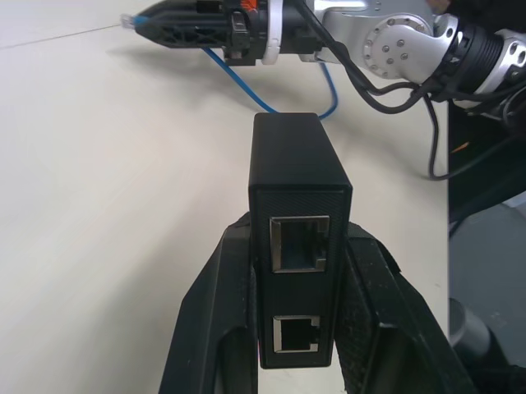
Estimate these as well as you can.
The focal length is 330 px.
To grasp the small black box at <300, 190>, what opening width is needed?
=> 2.0 cm
The small black box at <300, 190>, length end to end?
=> 7.3 cm
Find the distance between the small black box at <300, 190> and the camera.
=> 6.4 cm
